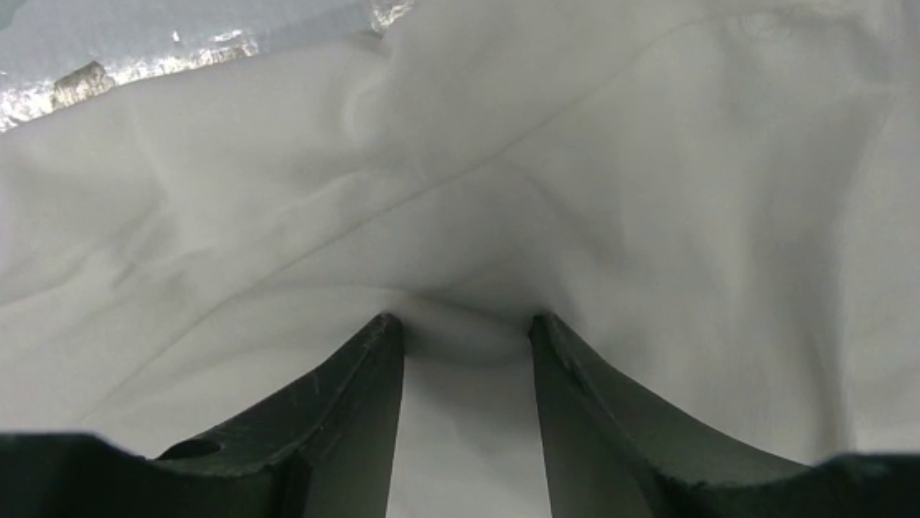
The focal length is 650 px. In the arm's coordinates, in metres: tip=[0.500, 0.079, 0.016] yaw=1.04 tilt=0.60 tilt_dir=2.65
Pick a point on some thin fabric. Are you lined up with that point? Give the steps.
Thin fabric: at (653, 129)
Spot straight below the gripper: (465, 329)
Gap right in the image ≈ 0.038 m
Gap up in the image ≈ 0.046 m
Image right, in the arm's axes = (cos(yaw), sin(yaw)) = (cos(1.04), sin(1.04)) = (0.506, 0.862)
Image up, in the arm's axes = (-sin(yaw), cos(yaw)) = (-0.862, 0.506)
Move = gap right × image right + gap up × image up = 0.038 × (0.506, 0.862) + 0.046 × (-0.862, 0.506) = (-0.020, 0.056) m
Target = tip + move = (0.500, 0.079) + (-0.020, 0.056) = (0.480, 0.135) m
Distance to move = √((-0.020)² + 0.056²) = 0.059 m
Lined up (within 0.02 m)? 0.059 ≥ 0.02, so no
